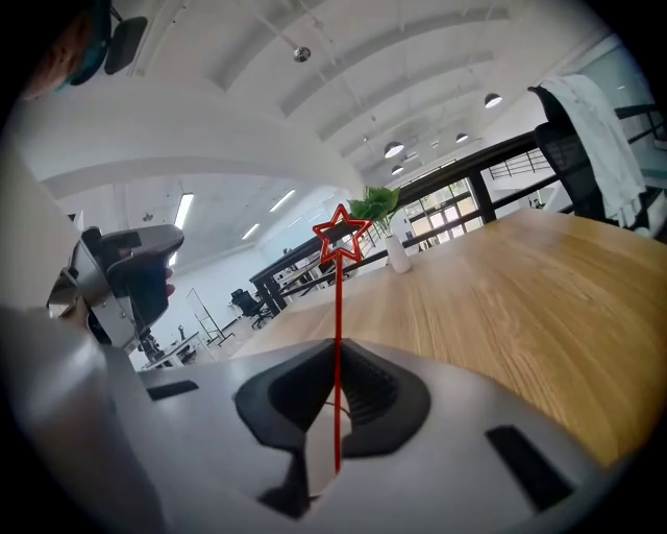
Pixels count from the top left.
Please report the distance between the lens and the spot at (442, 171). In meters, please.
0.498 m.
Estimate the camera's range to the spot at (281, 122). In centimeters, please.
That's 241.9 cm.
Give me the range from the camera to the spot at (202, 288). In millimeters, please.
Maybe 4894 mm.
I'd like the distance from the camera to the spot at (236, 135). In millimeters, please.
1314 mm from the camera.
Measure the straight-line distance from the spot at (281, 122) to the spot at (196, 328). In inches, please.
I'd say 254.2 in.
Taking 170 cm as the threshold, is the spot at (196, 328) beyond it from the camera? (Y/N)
Y.
